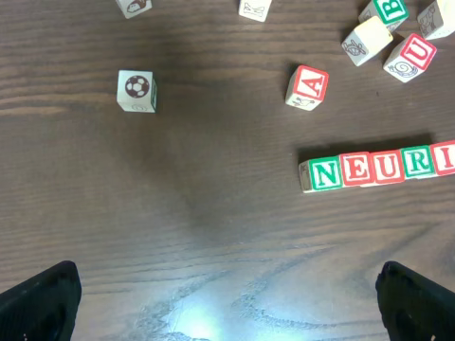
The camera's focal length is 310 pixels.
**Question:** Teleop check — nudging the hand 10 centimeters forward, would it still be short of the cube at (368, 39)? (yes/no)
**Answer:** yes

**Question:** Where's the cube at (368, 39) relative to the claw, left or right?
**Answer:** In the photo, the cube at (368, 39) is found to the right of the gripper.

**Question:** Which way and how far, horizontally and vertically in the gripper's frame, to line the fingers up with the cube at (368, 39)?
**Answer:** To line the gripper up with the cube at (368, 39) in its own frame, it should move 13.9 centimeters to the right and 5.6 centimeters up.

